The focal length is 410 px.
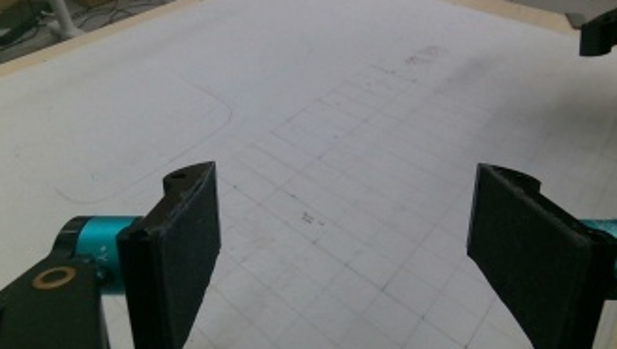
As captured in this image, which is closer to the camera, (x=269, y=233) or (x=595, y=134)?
(x=269, y=233)

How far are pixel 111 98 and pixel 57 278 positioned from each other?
0.330 m

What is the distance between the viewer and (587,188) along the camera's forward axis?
0.275m

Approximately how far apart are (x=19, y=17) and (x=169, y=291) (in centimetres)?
243.1

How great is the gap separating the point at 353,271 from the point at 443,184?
0.096 metres

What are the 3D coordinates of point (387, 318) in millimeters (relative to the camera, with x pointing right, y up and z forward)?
(40, -73, 209)

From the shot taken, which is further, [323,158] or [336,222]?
[323,158]

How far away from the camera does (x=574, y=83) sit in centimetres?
37.1

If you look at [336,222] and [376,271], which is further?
[336,222]

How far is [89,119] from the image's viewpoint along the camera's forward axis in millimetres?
335

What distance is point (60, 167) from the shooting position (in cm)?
29.2

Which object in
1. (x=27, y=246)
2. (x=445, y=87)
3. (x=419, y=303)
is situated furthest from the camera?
(x=445, y=87)

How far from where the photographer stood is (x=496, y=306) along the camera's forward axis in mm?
213

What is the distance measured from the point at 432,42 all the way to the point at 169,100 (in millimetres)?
275

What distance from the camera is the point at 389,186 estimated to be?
27.6 centimetres

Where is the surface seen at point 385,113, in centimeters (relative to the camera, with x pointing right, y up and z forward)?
(6.4, 5.1, 33.9)

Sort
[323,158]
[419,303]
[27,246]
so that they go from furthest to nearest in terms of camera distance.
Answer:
1. [323,158]
2. [27,246]
3. [419,303]

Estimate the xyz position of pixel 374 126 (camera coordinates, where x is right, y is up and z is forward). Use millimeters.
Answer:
(52, 38, 325)

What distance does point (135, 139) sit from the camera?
314mm

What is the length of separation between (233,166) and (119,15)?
83.68 inches

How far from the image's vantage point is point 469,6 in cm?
51.3

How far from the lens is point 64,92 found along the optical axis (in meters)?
0.363

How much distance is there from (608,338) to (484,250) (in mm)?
161
